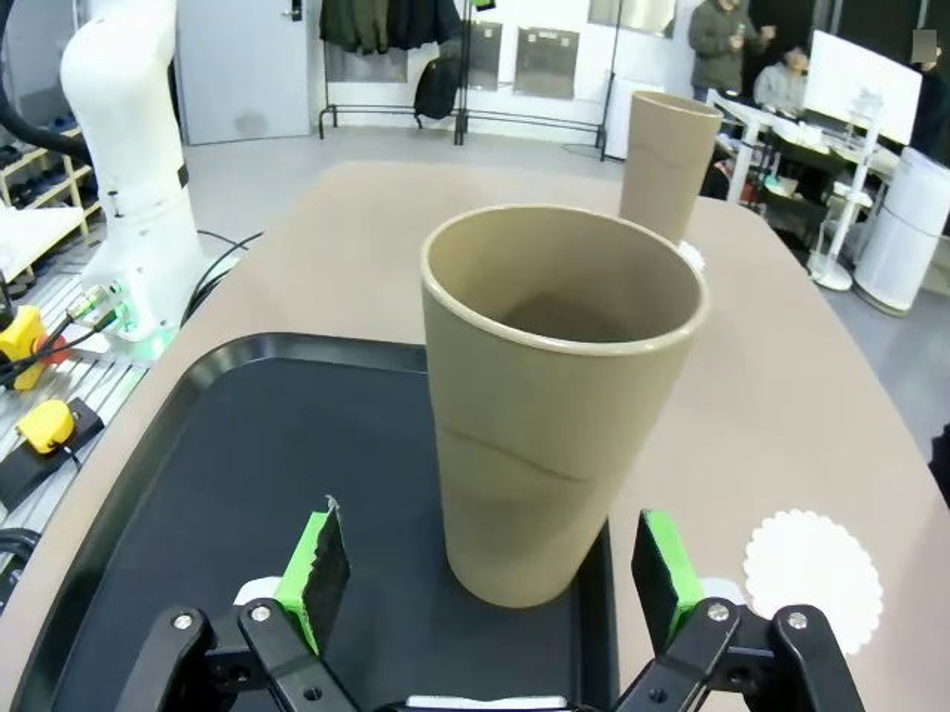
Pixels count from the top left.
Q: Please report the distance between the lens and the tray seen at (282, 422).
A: 12.2 in
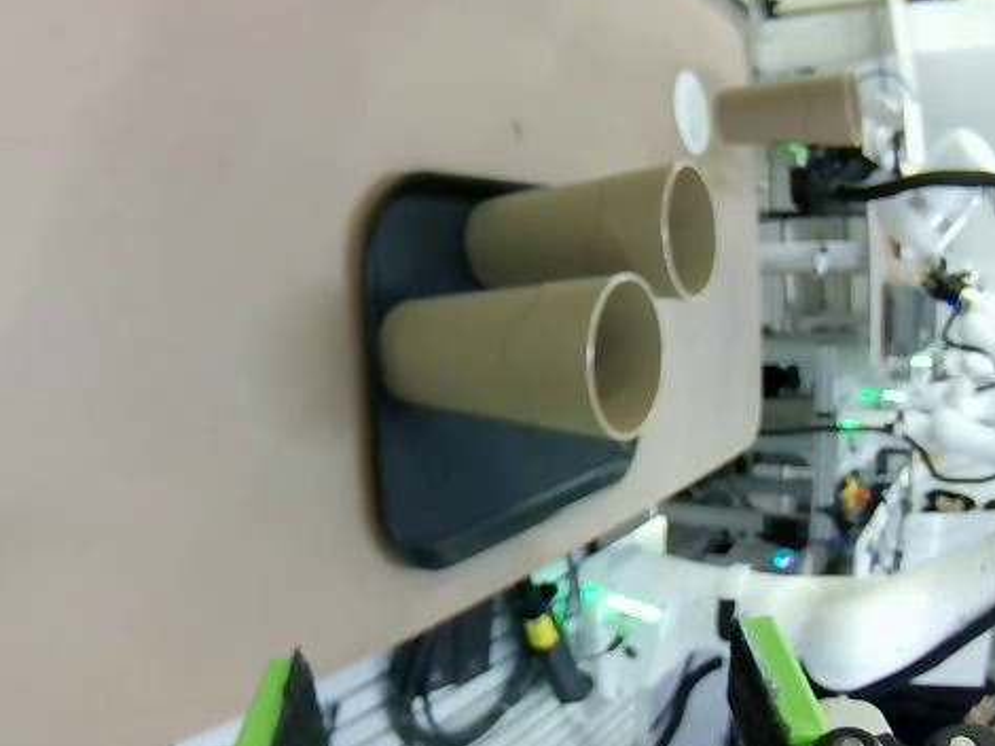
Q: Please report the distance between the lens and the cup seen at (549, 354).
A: 14.9 in
